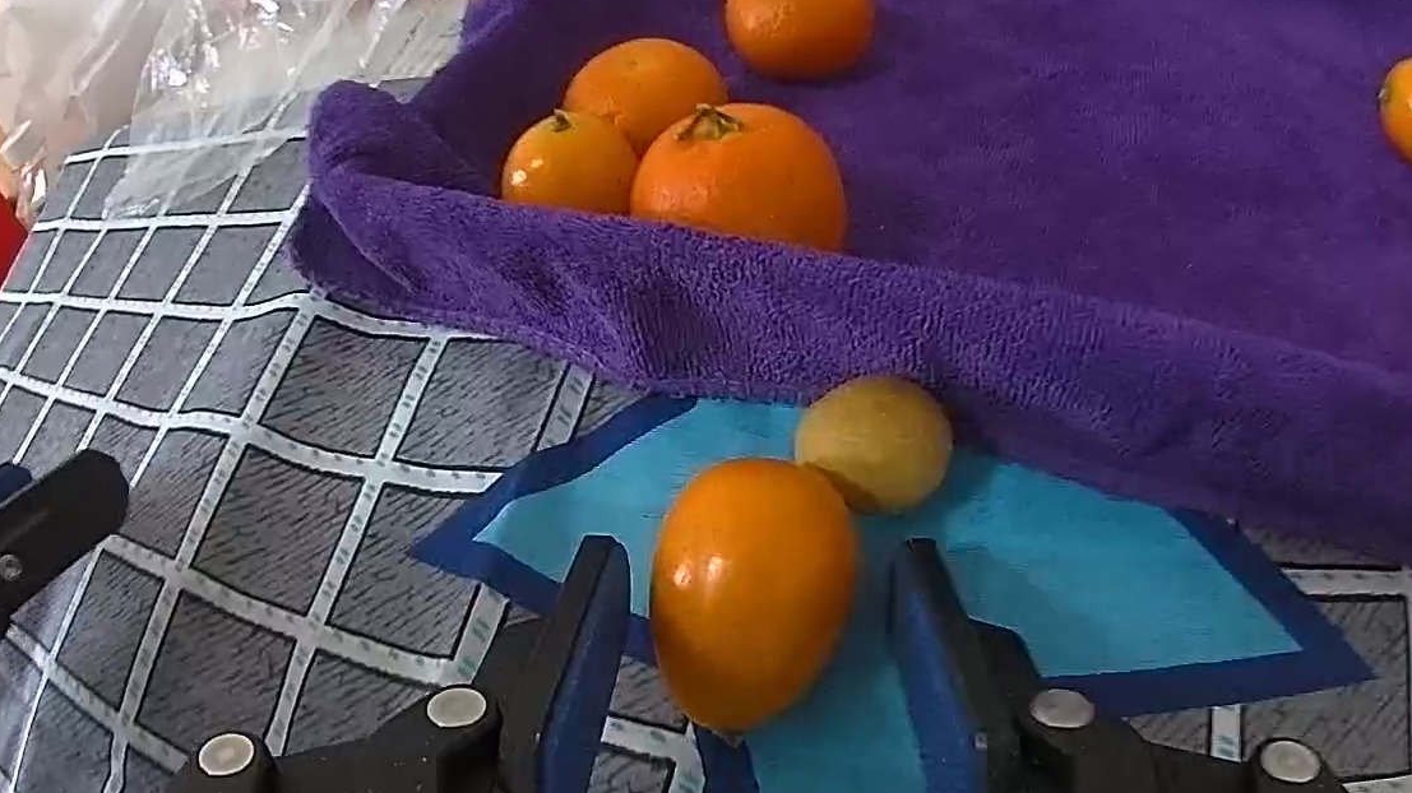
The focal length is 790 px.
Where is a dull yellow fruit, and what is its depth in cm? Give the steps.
Pixel: (880, 437)
Edge pixels: (826, 395), (936, 489)
Size in pixels = sqrt((936 - 826)^2 + (489 - 395)^2) = 145 px
Physical size: about 2.3 cm
Depth = focal length * physical size / size in pixels = 790 * 2.3 / 145 = 12.5 cm
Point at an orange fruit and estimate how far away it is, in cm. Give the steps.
Pixel: (753, 564)
Edge pixels: (650, 581), (848, 611)
Size in pixels = sqrt((848 - 650)^2 + (611 - 581)^2) = 200 px
Physical size: about 2.9 cm
Depth = focal length * physical size / size in pixels = 790 * 2.9 / 200 = 11.5 cm
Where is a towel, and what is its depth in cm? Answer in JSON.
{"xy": [1142, 231], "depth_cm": 15.8}
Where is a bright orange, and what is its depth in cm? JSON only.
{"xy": [802, 12], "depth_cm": 19.1}
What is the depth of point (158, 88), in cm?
25.9
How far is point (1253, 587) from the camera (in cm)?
11.2
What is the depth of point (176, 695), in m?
0.123
